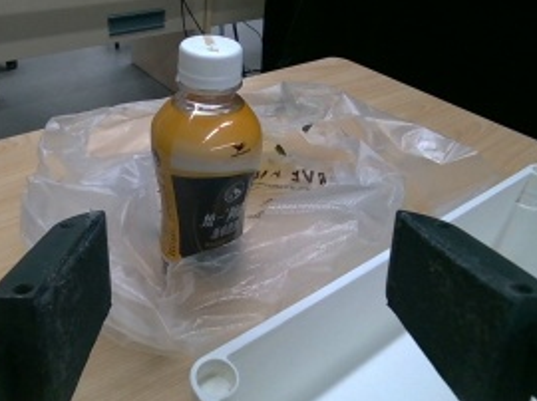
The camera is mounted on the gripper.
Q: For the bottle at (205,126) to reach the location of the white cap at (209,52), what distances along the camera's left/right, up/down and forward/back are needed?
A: 0.2 centimeters right, then 3.0 centimeters up, then 1.3 centimeters back
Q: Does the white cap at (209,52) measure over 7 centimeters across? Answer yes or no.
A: No
